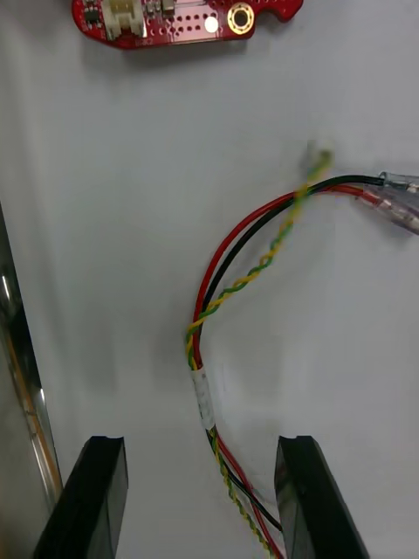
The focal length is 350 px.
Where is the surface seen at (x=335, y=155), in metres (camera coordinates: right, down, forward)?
(0.036, -0.033, 0.092)

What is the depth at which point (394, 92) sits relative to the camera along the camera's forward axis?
0.087 metres

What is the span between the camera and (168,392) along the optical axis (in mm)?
118

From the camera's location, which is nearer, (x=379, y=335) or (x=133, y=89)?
(x=133, y=89)

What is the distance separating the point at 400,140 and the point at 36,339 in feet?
0.403

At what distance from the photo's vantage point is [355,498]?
13.2 cm

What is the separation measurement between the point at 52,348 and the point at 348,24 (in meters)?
0.124

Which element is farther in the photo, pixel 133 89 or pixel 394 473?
pixel 394 473

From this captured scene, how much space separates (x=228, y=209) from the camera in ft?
0.319

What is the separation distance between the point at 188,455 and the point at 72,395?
0.048m

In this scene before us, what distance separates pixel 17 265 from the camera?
10.4 cm

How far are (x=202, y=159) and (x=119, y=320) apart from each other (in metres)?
0.055

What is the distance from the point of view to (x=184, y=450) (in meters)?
0.126

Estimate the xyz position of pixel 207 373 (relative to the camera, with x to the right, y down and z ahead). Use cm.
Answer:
(0.2, 3.1, 11.5)

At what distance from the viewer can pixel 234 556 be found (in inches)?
5.66

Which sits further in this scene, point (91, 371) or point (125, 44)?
point (91, 371)

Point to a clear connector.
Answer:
(400, 210)

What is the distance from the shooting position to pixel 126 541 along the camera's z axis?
5.59 inches
